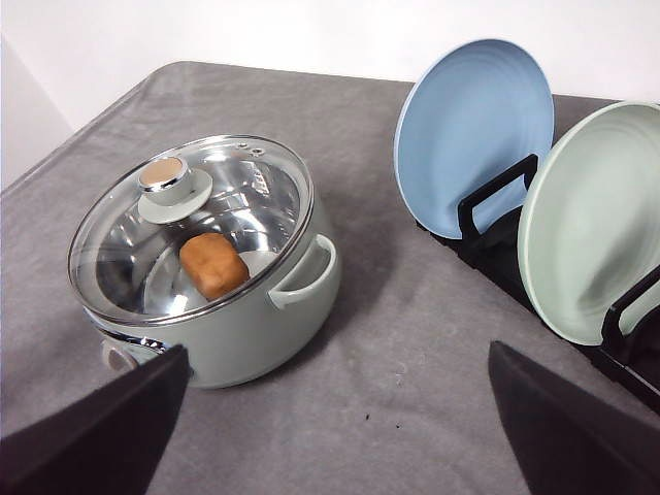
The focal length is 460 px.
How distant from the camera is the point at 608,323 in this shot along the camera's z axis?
37.6cm

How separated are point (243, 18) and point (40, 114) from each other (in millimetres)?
912

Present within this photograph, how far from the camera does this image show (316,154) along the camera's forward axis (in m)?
0.699

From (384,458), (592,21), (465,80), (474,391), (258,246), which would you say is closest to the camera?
(384,458)

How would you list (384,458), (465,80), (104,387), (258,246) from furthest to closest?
(258,246) → (465,80) → (384,458) → (104,387)

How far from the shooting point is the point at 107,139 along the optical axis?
0.854 metres

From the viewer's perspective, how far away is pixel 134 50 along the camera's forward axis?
3.534ft

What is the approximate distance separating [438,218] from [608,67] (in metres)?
0.346

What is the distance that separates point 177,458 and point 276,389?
0.349 feet

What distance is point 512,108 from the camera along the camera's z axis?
50.2cm

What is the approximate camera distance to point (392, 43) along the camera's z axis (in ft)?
2.468

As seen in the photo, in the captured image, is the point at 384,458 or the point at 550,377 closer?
the point at 550,377

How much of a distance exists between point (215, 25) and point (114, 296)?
2.206ft

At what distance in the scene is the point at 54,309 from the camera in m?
0.597

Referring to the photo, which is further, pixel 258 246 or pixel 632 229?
pixel 258 246

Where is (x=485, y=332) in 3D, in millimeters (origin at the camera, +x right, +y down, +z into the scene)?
(142, 84, 454)

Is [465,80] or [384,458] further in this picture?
[465,80]

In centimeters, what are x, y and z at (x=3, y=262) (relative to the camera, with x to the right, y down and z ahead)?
(-48.9, 2.4, 68.2)

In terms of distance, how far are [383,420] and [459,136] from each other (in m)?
0.294

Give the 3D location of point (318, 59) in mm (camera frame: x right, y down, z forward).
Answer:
(-38, -338, 846)

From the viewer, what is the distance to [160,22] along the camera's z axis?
97.5 centimetres

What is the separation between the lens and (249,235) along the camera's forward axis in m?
0.544

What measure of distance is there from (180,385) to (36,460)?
4.8cm
